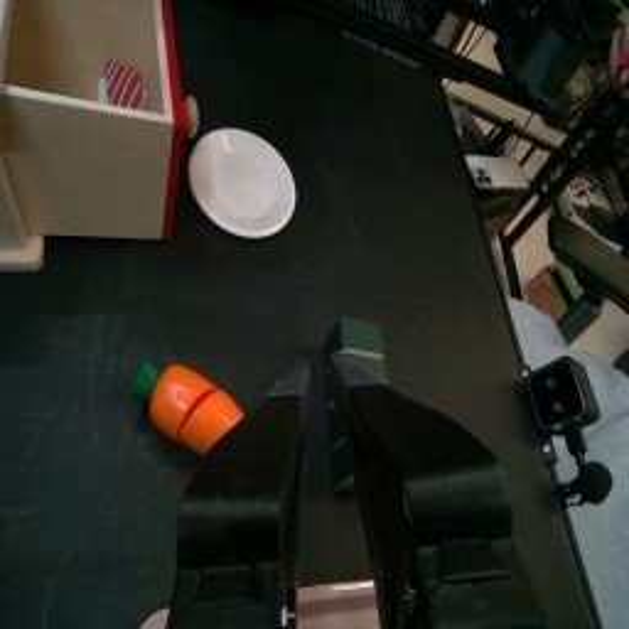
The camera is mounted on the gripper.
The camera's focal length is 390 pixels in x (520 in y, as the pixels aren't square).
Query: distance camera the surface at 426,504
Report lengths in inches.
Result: The surface at 426,504 sits about 2.9 in away.
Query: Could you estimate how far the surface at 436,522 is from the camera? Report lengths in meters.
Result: It's about 0.072 m away.
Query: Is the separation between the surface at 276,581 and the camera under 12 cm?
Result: Yes
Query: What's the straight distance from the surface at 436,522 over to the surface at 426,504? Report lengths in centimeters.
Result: About 0.3 cm, straight-line.
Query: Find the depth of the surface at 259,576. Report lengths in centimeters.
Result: I'd say 7.0 cm.
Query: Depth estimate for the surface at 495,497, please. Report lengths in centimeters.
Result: Estimated at 7.4 cm.
